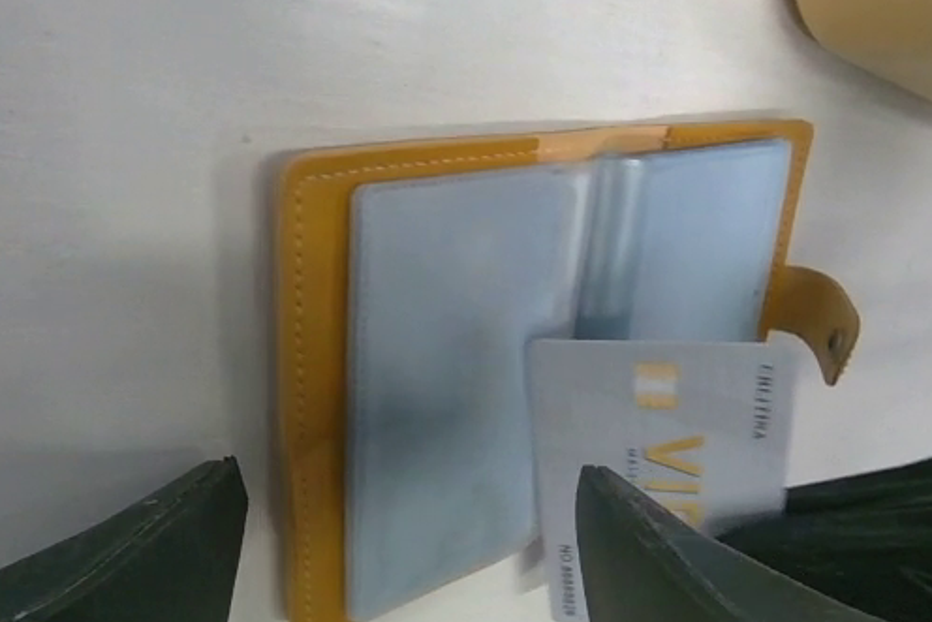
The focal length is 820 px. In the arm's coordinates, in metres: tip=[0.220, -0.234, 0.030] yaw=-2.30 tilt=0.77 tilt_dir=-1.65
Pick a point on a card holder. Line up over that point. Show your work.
Card holder: at (346, 425)
Where the gripper would land: (364, 444)
Error right in the image ≈ -0.003 m
Error up in the image ≈ 0.004 m
Image right, in the arm's axes = (cos(yaw), sin(yaw)) = (cos(-2.30), sin(-2.30)) = (-0.666, -0.746)
Image up, in the arm's axes = (-sin(yaw), cos(yaw)) = (0.746, -0.666)
Move = error right × image right + error up × image up = -0.003 × (-0.666, -0.746) + 0.004 × (0.746, -0.666) = (0.005, 0.000) m
New position = tip + move = (0.220, -0.234) + (0.005, 0.000) = (0.225, -0.234) m
Length of the move = √(0.005² + 0.000²) = 0.005 m
Lined up before moving (within 0.02 m)? 0.005 < 0.02, so yes
